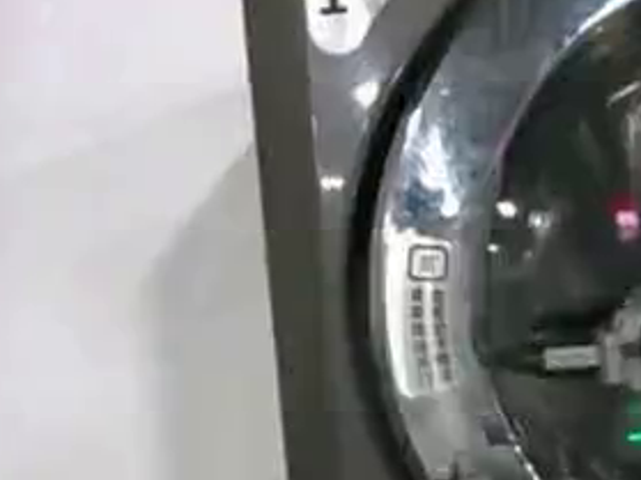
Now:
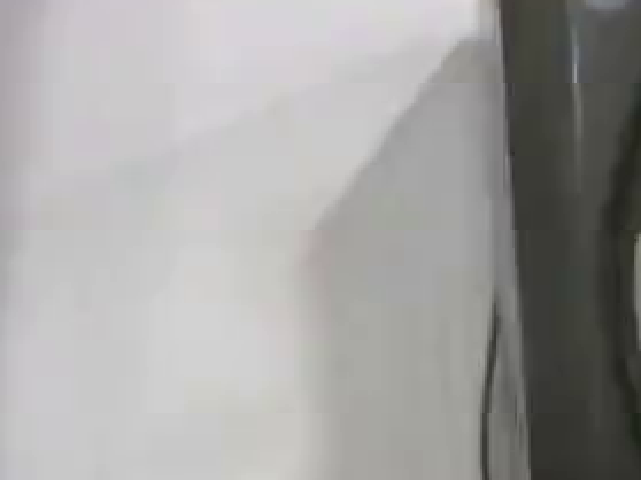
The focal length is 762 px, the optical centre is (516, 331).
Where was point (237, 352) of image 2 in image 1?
[75, 388]
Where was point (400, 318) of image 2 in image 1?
[247, 348]
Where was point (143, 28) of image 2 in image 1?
out of view
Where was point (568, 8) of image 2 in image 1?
[305, 49]
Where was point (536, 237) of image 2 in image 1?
[285, 262]
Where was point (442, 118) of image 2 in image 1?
hidden
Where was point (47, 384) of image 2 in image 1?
out of view
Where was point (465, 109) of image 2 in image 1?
hidden
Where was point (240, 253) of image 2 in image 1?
[76, 288]
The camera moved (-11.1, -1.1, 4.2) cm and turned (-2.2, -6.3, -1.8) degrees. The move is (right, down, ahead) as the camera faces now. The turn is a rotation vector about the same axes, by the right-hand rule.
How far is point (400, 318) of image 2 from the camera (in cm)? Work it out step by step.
In image 1: (247, 348)
Lens distortion: small
Without the rotation = (247, 348) rotated by (2.2, 6.3, 1.8) degrees = (338, 312)
Parallax in x = 338 − 400 = -62 px
Pixels from centre = 338 − 516 = -178 px
Depth = (focal length × move right − pixels from centre × move ahead) / parallax = (762 × (-11.1) − (-178) × 4.2) / (-62) = (-8458.2 − (-747.6)) / (-62) = -7710.6 / (-62) = 124.4 cm
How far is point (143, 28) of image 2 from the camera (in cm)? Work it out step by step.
In image 1: out of view, so can't triangulate
Depth ≈ 116.8 cm
